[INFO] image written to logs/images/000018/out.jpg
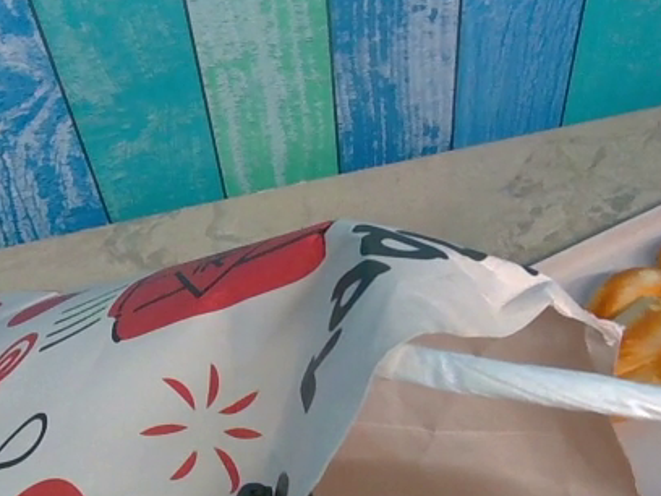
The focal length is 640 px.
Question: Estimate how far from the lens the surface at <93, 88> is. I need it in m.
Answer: 0.434 m.

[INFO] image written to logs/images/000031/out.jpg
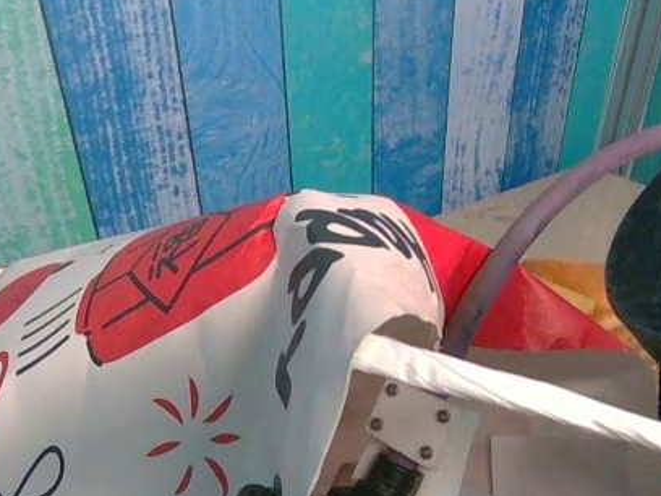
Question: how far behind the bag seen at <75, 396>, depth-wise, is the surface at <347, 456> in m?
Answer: 0.022 m.

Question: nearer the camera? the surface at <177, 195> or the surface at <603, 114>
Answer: The surface at <177, 195>.

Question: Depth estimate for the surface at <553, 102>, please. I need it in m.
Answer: 0.775 m.

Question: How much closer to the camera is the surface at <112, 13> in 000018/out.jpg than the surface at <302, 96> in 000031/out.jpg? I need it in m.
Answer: 0.174 m.

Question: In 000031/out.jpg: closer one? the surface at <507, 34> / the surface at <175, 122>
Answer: The surface at <175, 122>.

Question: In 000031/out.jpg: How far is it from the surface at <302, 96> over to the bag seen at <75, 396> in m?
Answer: 0.484 m.

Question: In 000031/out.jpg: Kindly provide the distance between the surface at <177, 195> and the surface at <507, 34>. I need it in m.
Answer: 0.390 m.

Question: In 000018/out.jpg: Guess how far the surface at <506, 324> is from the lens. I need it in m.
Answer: 0.096 m.

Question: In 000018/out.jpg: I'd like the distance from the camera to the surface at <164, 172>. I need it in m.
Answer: 0.485 m.

